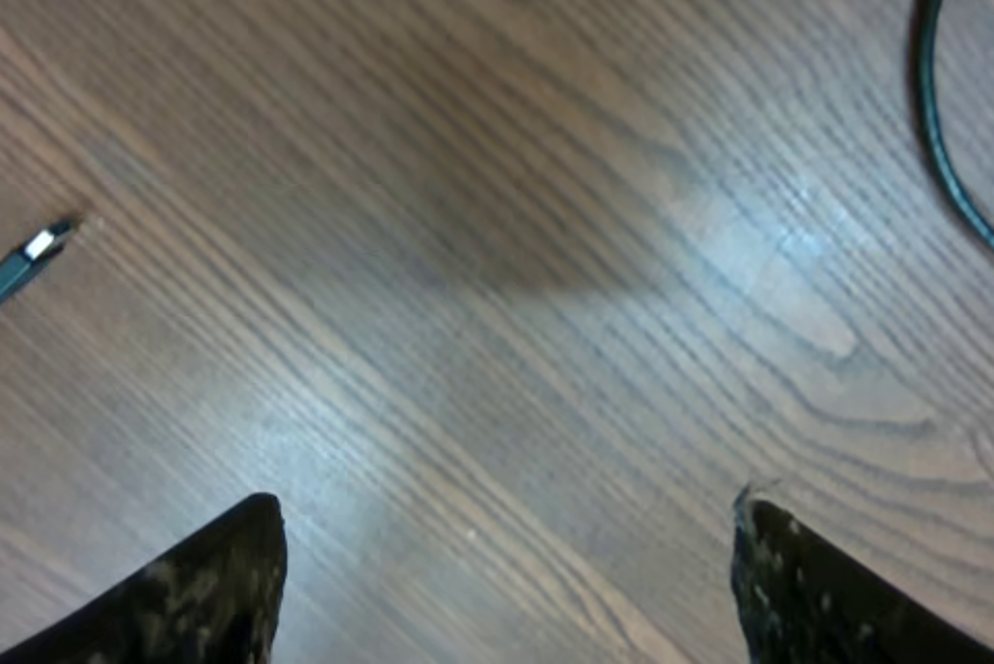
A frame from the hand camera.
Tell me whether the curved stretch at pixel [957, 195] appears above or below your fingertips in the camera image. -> above
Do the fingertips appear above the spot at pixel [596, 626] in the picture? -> yes
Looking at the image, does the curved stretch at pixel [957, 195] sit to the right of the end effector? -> yes
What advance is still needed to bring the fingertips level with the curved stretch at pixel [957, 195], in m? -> 0.119 meters
